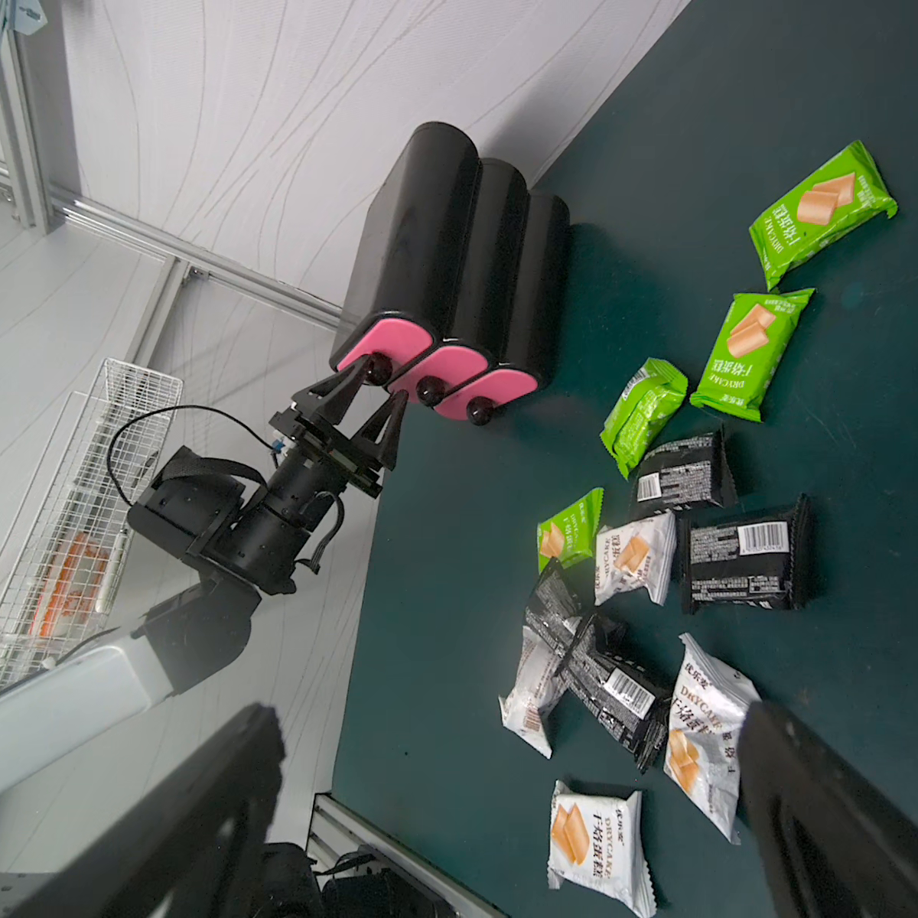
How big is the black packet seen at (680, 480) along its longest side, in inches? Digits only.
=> 2.5
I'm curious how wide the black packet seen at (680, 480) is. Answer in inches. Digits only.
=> 1.6
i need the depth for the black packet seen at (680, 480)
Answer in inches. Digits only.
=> 12.8
